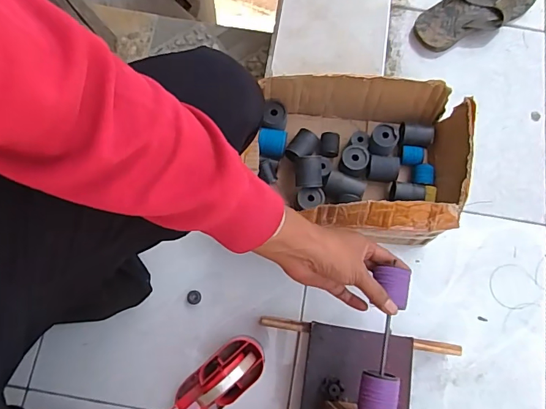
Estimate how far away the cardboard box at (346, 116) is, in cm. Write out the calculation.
Opposite edges: (272, 97), (472, 97)
Actual size ≈ 32.5 cm
Size in the image = 472 − 272 = 200 px
Focal length ≈ 430 px
Distance = focal length × actual size ÷ size in the image = 430 × 32.5 ÷ 200 = 69.9 cm
